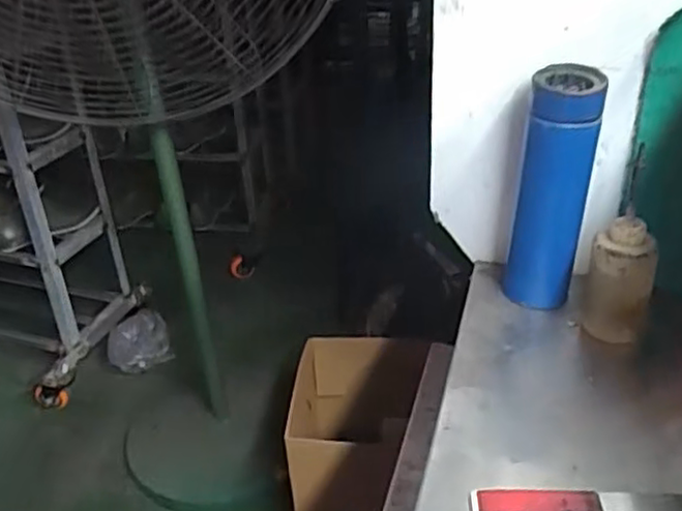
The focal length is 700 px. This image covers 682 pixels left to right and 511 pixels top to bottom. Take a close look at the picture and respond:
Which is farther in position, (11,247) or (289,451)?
(11,247)

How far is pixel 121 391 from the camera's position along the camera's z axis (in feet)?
5.629

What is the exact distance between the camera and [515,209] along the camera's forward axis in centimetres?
68.4

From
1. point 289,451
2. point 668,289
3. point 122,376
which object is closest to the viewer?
point 668,289

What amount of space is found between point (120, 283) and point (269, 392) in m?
0.550

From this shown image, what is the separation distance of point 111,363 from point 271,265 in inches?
20.16

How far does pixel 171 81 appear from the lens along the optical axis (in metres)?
1.130

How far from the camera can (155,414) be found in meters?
1.609

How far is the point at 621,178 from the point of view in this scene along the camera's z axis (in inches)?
26.82

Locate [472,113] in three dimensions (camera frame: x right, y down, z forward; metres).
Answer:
(0.128, -0.139, 0.688)

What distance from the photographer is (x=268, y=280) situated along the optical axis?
1979mm

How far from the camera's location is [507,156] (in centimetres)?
71.1

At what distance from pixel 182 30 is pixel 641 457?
2.659 feet

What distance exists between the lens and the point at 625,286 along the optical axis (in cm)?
60.0

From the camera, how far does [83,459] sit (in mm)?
1534

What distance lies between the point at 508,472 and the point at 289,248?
1447 mm

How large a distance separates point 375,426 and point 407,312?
0.354 metres

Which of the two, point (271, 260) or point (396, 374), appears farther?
point (271, 260)

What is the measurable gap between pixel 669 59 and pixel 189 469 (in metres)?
1.174

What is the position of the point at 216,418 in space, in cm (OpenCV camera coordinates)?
(-27.2, 35.7, 154.2)

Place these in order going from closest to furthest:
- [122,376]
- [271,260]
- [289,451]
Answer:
1. [289,451]
2. [122,376]
3. [271,260]

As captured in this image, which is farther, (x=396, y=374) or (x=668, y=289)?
(x=396, y=374)

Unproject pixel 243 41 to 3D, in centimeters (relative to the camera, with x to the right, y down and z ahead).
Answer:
(-14.8, -32.5, 107.1)
